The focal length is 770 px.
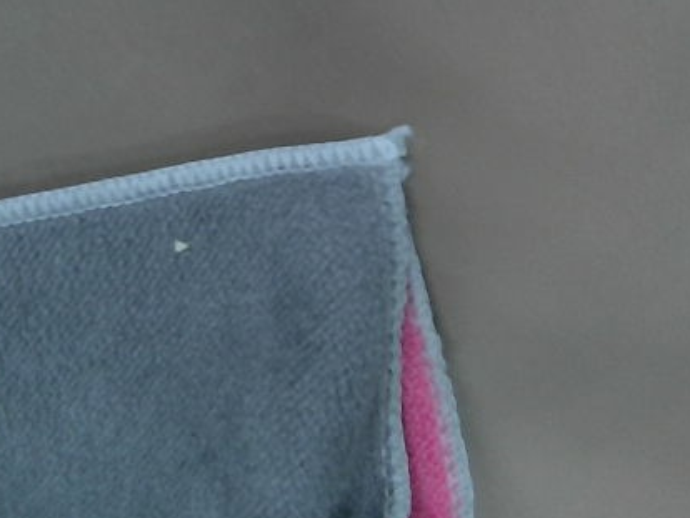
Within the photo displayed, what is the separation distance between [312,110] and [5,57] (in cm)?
6.7

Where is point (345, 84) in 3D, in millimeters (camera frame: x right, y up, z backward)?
(0, 38, -165)

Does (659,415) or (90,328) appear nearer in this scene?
(90,328)

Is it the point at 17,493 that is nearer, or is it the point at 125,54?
the point at 125,54

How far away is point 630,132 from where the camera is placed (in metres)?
0.172

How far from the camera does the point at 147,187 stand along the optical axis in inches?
6.74

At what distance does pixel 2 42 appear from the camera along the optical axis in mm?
157

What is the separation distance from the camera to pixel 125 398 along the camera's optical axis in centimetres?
18.0

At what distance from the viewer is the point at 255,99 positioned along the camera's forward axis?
16.5 cm

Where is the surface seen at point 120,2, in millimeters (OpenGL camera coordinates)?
(-47, 54, -156)

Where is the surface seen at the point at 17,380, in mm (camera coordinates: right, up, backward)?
(-77, -29, -178)

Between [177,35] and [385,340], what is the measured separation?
0.267 ft

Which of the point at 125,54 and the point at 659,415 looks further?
the point at 659,415

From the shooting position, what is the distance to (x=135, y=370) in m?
0.180

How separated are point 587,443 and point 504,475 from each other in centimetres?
2.2

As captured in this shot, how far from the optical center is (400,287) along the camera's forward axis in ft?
0.578

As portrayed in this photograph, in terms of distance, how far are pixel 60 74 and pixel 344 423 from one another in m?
0.099

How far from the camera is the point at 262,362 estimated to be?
0.581 feet

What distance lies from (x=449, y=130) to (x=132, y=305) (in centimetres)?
8.3

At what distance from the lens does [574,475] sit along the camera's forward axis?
20.3 centimetres

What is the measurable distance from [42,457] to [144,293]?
47 millimetres
